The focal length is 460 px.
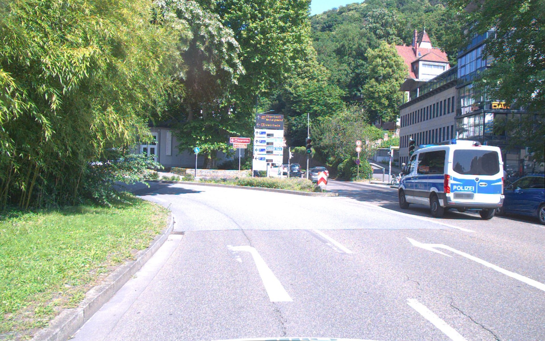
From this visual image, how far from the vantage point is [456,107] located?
52.7 m

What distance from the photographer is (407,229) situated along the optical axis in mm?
11395

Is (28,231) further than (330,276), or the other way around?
(28,231)

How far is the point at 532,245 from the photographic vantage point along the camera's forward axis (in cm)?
928

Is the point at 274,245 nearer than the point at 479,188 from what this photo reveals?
Yes

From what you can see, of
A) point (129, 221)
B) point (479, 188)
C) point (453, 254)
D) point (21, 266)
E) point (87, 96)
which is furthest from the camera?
point (479, 188)

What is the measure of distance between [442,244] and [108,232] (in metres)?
6.59

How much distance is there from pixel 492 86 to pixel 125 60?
1427cm

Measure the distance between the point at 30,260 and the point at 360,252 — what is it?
5.25m

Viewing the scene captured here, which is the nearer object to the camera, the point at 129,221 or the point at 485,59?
the point at 129,221

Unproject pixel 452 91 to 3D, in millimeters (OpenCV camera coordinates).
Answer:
(21251, -8731, 55390)

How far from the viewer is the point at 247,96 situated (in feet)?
173

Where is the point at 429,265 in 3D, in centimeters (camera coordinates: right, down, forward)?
(238, 145, 714)

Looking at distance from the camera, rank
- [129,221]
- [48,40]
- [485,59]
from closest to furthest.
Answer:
[48,40] → [129,221] → [485,59]

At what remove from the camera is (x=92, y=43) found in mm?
9990

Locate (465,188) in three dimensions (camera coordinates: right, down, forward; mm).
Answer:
(5928, 625, 14381)

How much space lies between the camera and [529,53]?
18.0 m

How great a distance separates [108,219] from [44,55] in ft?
12.4

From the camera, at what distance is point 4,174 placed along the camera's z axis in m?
9.61

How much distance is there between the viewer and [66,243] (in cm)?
726

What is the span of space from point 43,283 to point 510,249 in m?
7.89

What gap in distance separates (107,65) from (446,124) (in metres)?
52.4

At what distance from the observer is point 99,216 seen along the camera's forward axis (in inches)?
445
